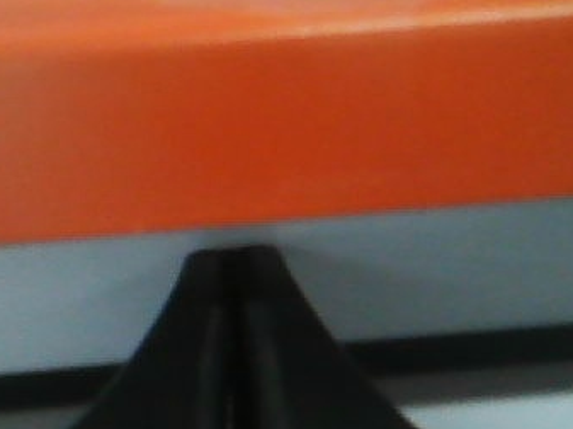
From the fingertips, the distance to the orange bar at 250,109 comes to 47 mm.
